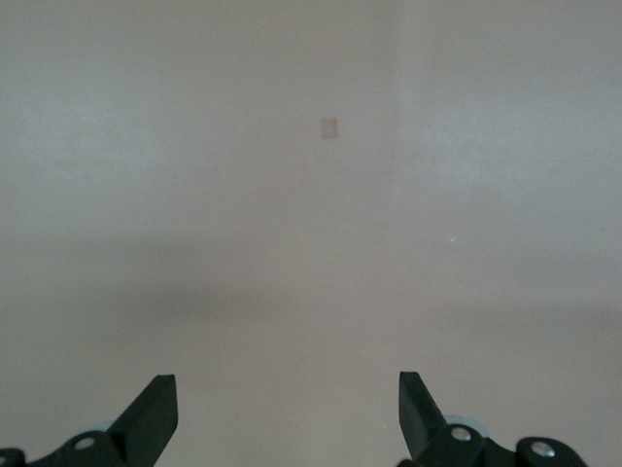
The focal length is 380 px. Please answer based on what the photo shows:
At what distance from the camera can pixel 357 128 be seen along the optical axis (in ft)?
1.775

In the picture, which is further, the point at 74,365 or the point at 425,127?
the point at 74,365

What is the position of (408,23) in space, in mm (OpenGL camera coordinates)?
(132, 298, -521)

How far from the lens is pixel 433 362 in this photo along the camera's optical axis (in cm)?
59.0

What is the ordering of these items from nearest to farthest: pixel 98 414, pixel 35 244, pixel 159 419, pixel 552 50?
pixel 159 419
pixel 552 50
pixel 35 244
pixel 98 414

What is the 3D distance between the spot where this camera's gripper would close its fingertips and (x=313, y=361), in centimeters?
44.6

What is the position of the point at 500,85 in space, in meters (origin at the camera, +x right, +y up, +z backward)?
(0.265, 0.217, -0.531)

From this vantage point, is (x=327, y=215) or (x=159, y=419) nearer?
(x=159, y=419)

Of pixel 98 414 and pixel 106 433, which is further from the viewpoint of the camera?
pixel 98 414

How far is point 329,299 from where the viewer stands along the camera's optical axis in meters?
0.577

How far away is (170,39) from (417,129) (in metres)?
0.372

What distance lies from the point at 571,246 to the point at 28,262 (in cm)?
82.3

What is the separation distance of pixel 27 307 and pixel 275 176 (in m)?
0.435

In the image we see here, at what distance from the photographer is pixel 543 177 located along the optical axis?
0.549 metres

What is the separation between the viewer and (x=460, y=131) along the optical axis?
541mm

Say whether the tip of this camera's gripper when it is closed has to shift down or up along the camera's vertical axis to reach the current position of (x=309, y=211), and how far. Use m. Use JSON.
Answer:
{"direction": "up", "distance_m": 0.101}

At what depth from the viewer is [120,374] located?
59.3 centimetres

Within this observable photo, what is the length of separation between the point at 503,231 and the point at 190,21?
0.543m

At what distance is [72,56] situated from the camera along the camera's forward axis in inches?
20.78

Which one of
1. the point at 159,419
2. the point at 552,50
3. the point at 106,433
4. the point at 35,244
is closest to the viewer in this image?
the point at 106,433

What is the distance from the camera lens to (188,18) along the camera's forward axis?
1.707 ft

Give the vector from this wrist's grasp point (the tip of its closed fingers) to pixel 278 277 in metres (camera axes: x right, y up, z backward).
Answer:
(-0.044, 0.002, -0.408)

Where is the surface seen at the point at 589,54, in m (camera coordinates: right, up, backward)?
(0.387, 0.257, -0.526)

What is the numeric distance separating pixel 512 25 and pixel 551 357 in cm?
49.8

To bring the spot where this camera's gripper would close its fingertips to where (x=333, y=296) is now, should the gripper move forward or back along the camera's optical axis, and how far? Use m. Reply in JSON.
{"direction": "forward", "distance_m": 0.412}

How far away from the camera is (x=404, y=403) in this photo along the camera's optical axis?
0.143 metres

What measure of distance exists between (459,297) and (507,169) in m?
0.202
